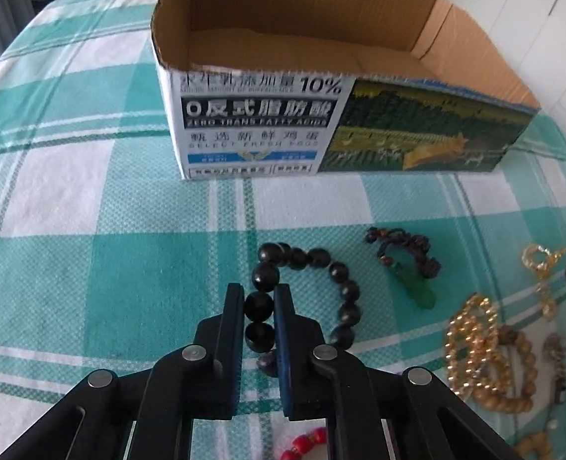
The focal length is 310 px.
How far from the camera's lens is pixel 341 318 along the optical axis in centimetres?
16.7

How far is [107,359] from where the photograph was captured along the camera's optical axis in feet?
0.441

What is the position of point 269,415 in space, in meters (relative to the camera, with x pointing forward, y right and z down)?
(0.139, -0.005, 0.097)

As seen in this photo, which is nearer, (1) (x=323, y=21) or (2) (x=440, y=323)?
(2) (x=440, y=323)

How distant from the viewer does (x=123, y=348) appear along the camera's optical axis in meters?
0.139

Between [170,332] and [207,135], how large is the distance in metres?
0.109

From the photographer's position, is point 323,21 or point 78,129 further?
point 323,21

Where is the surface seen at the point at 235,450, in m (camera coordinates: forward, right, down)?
(0.127, -0.021, 0.114)

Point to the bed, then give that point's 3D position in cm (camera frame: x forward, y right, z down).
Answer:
(60, 273), at (14.8, -13.2, 2.8)

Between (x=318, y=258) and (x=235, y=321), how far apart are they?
0.090 meters

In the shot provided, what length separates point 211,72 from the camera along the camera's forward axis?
0.121 m

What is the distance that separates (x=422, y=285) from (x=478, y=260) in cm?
6.7

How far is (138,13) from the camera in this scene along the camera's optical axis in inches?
11.81

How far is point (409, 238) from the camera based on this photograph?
198 millimetres

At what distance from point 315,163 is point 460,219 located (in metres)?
0.133

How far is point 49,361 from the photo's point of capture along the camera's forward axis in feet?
0.406

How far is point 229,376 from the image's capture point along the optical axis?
0.074 meters
